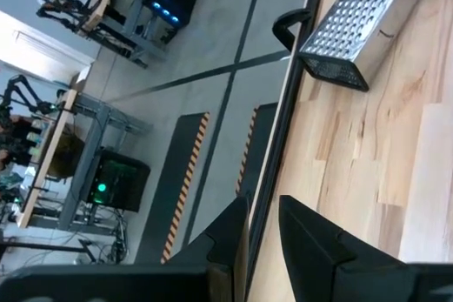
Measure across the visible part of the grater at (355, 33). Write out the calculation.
Physical size: about 12.2 cm
Edge pixels: (325, 16), (387, 51)
Apparent size = sqrt((387 - 325)^2 + (51 - 16)^2) = 71 px
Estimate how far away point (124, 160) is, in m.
2.750
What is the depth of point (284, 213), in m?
0.092
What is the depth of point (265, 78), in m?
2.010
